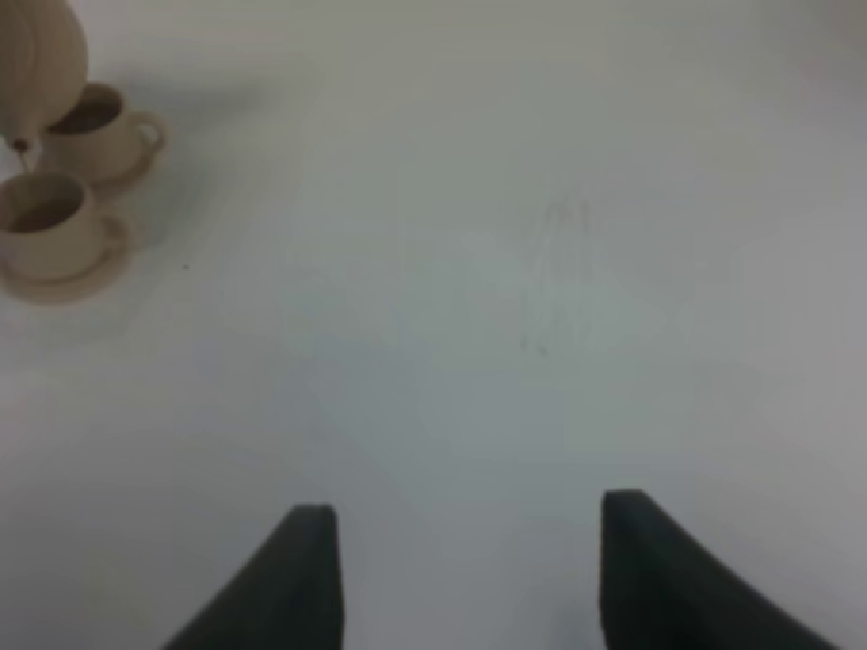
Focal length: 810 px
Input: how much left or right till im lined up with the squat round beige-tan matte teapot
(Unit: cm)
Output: 18.8 cm left
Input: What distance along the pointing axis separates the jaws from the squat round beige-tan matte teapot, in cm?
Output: approx. 31.2 cm
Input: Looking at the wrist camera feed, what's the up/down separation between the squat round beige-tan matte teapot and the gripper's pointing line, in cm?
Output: 2.8 cm up
